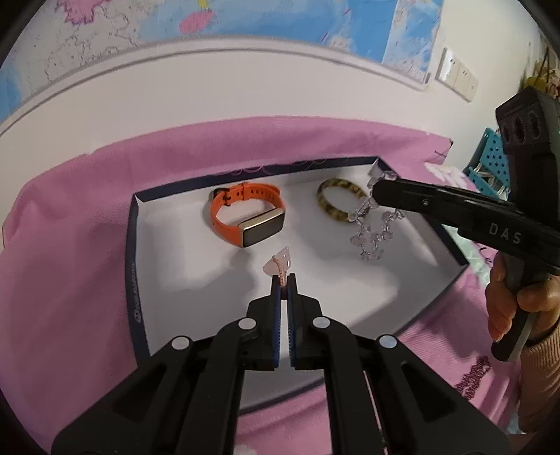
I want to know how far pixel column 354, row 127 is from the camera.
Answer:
Maybe 12.4 inches.
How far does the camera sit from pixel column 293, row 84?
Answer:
Roughly 9.6 inches from the viewpoint.
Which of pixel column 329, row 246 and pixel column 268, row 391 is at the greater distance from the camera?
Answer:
Pixel column 329, row 246, it's more distant.
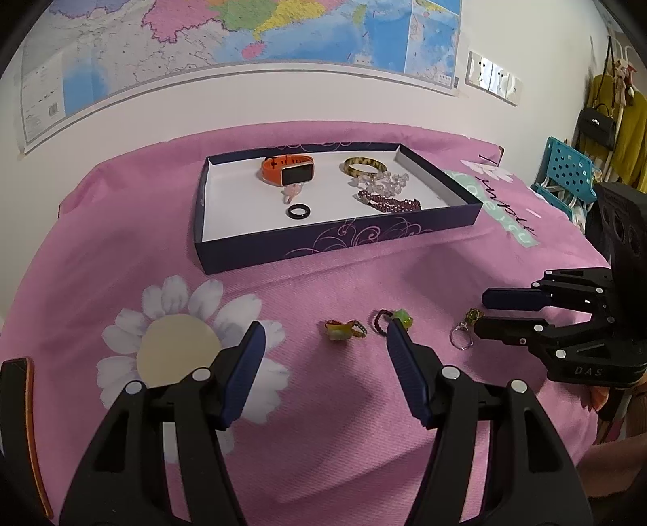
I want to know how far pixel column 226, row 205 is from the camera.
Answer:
Maybe 9.8 inches.
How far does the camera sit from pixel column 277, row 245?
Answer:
Roughly 7.3 inches from the viewpoint.
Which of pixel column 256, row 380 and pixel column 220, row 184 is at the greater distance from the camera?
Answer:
Pixel column 220, row 184, it's more distant.
